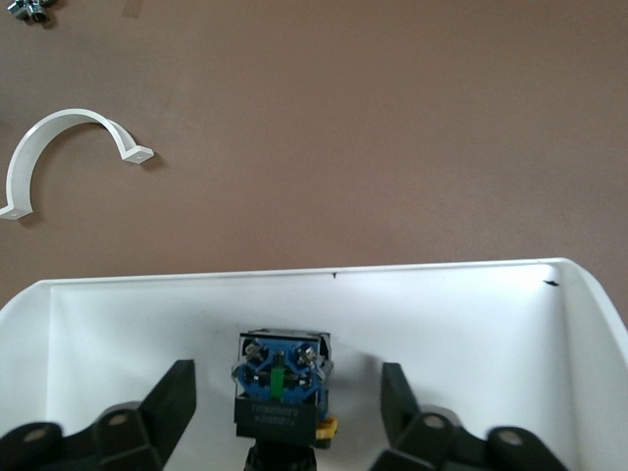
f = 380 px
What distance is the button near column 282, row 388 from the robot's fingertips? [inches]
0.7

